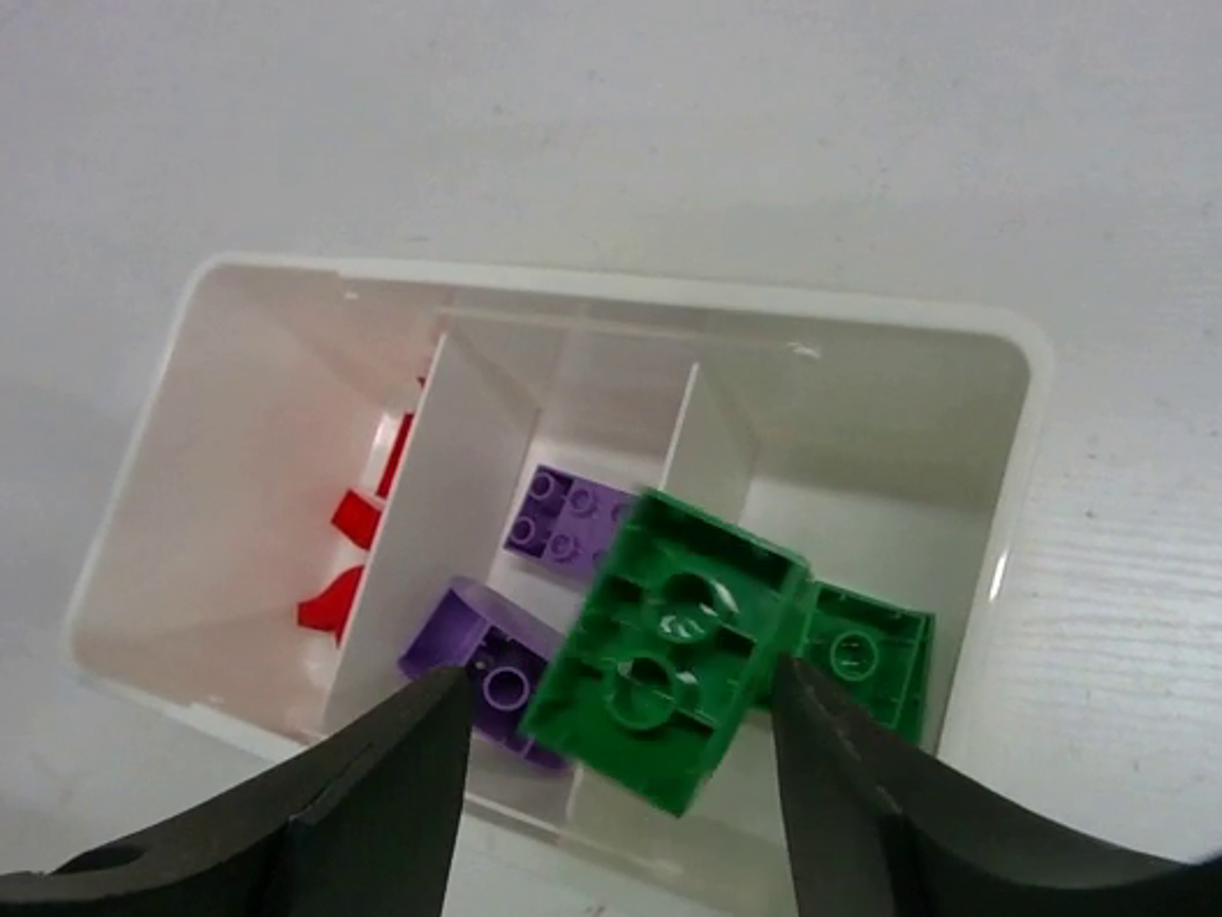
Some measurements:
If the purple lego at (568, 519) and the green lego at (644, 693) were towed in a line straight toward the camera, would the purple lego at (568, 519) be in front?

No.

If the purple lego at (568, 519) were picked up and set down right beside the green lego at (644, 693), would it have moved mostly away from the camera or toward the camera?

Toward the camera.

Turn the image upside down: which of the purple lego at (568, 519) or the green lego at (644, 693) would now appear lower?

The purple lego.

